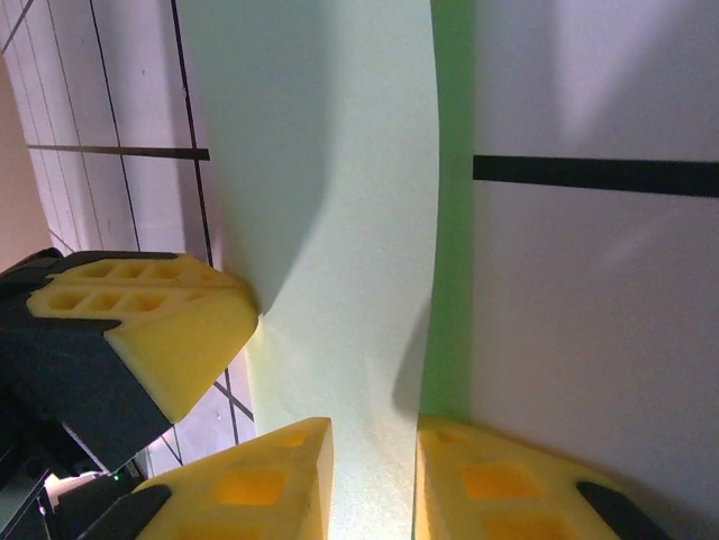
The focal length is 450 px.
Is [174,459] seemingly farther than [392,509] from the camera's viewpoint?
Yes

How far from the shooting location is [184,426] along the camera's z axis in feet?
0.864

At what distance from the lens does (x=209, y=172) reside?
152 millimetres

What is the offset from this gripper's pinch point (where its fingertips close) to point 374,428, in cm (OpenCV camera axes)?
(0.2, 0.4, 1.9)

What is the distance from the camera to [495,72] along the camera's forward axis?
0.067 metres

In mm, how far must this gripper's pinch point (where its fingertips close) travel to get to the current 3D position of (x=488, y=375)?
29

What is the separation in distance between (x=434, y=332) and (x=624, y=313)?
0.119 ft

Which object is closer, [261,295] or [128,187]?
[261,295]

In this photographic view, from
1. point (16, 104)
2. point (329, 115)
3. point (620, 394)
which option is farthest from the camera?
point (16, 104)

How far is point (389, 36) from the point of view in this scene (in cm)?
8.0

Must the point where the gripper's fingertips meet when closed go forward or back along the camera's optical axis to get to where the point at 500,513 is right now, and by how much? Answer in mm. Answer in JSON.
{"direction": "back", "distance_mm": 35}

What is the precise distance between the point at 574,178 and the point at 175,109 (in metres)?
0.147

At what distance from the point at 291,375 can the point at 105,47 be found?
0.608 feet

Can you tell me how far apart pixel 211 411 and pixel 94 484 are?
32.0cm

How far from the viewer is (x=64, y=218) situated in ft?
1.427

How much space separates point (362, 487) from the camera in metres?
0.123

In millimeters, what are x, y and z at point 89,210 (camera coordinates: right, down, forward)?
(-202, -48, 329)

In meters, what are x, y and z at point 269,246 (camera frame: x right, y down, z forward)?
(-0.027, -0.008, 0.132)

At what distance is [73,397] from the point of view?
122 mm

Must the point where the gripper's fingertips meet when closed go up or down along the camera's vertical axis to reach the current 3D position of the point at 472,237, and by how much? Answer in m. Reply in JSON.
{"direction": "up", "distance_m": 0.041}

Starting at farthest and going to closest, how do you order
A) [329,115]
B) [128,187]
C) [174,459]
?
[174,459] > [128,187] > [329,115]

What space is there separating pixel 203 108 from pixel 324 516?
4.90 inches

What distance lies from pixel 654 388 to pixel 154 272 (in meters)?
0.139

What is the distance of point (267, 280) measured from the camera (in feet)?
0.450

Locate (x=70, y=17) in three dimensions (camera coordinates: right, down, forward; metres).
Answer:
(-0.159, -0.141, 0.241)

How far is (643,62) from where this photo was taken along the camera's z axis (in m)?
0.053

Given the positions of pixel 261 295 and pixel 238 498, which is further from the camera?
pixel 261 295
